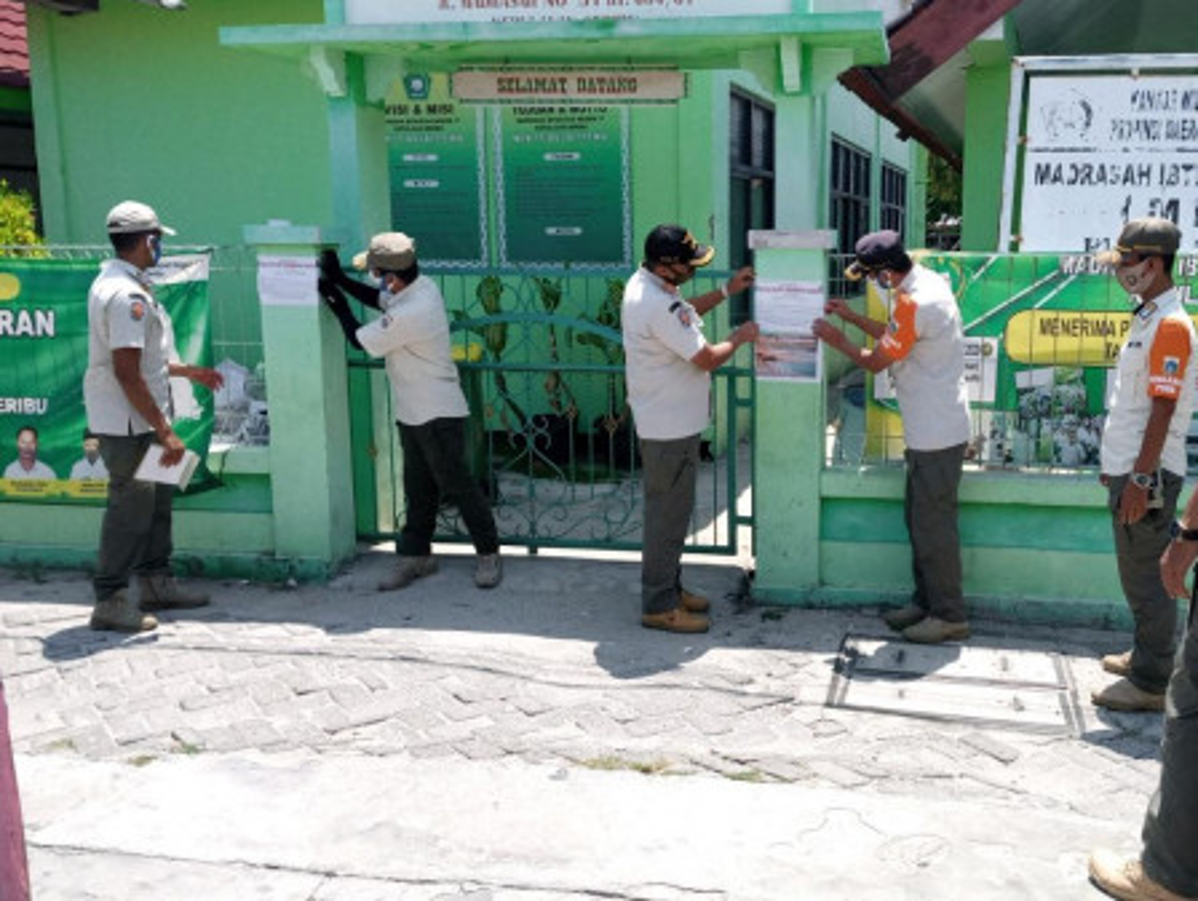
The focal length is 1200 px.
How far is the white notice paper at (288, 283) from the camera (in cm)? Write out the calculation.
Edges: (256, 280), (317, 280)
Physical span ≈ 31.5 cm
Span in the image = 317 − 256 = 61 px
Depth = focal length × physical span / span in the image = 1200 × 31.5 / 61 = 619.7 cm
